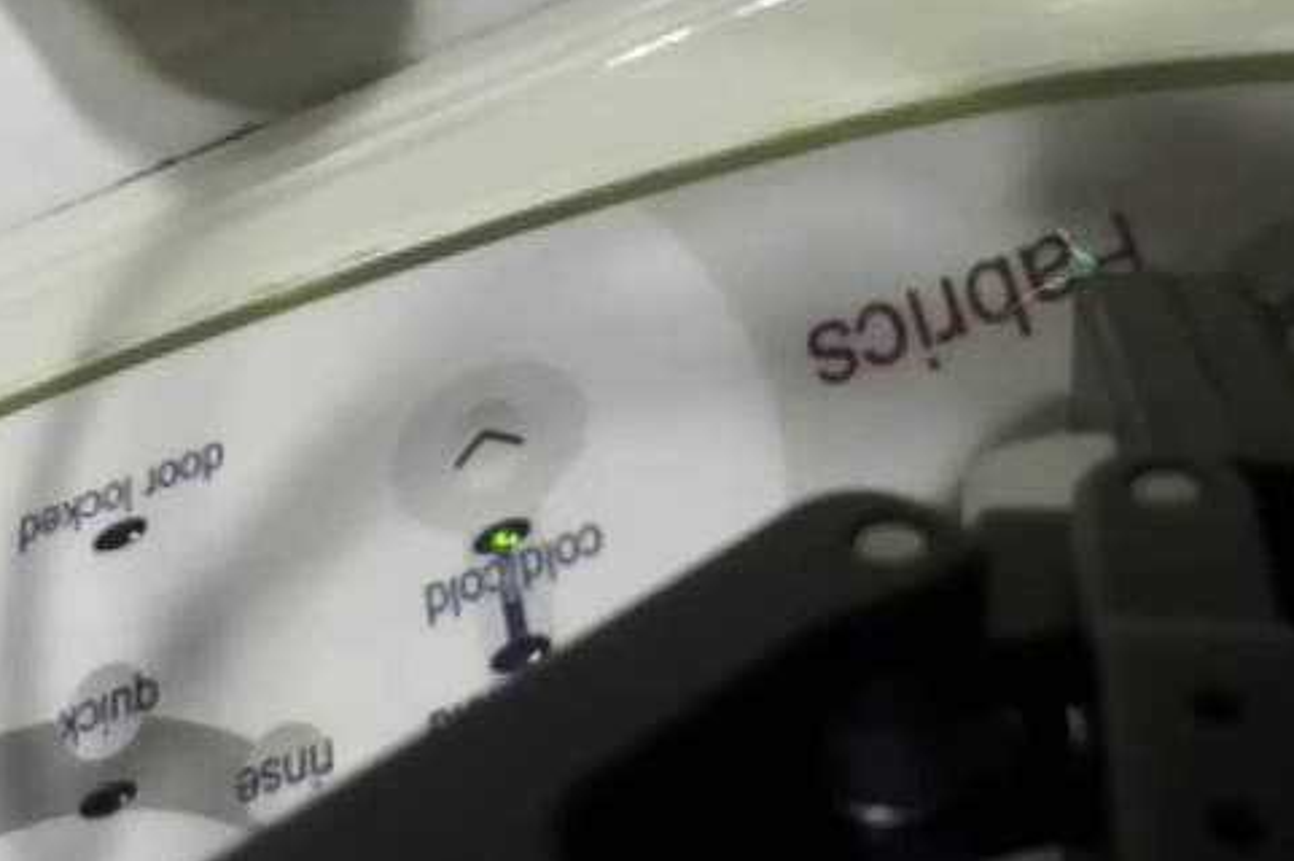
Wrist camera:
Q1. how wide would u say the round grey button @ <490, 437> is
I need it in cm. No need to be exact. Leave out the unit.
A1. 2

